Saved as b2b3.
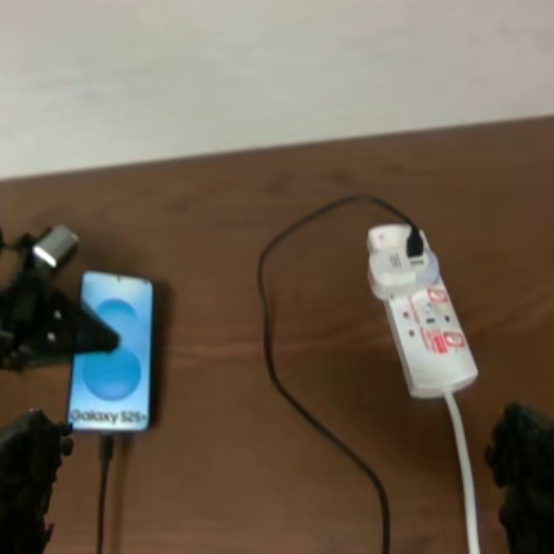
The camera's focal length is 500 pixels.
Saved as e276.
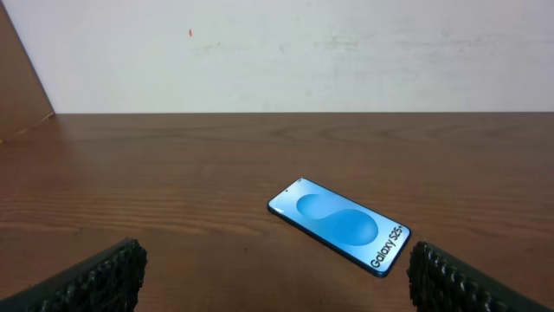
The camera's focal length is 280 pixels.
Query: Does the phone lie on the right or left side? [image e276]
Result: right
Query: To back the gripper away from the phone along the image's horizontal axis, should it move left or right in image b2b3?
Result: right
